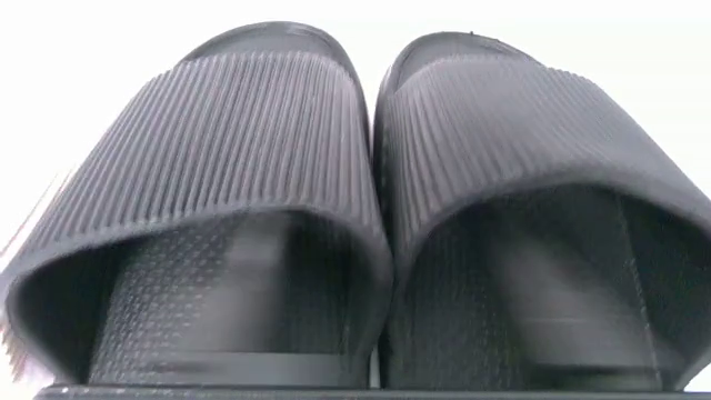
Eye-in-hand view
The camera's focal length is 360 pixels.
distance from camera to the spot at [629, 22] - 0.259 metres
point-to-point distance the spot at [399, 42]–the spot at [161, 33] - 0.157 metres
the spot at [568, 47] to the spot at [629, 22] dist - 0.055 metres
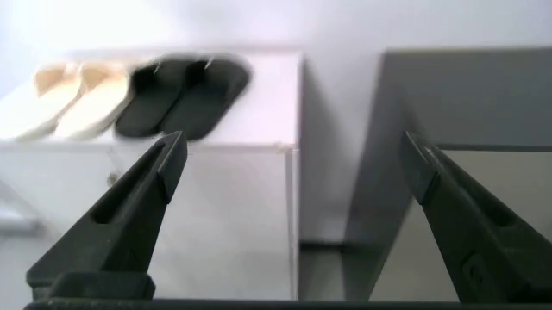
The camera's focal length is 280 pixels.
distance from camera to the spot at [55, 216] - 0.670 metres
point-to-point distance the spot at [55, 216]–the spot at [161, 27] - 0.517 metres
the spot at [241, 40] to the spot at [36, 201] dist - 0.576 metres
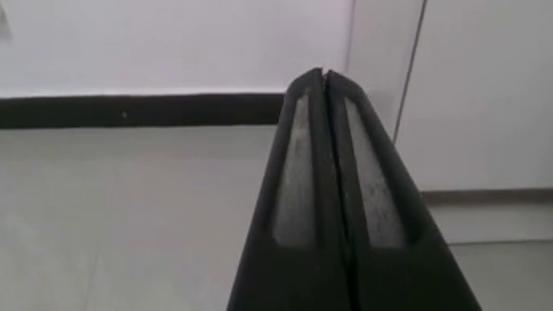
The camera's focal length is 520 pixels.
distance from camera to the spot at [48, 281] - 0.802 metres
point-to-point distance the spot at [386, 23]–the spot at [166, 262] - 0.499 metres
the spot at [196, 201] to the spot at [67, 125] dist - 0.302 metres
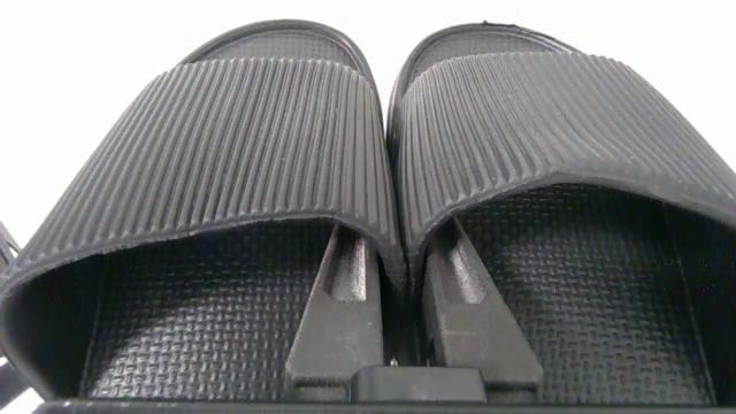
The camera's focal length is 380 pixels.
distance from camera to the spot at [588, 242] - 0.107 metres
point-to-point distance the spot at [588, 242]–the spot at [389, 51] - 0.320 metres
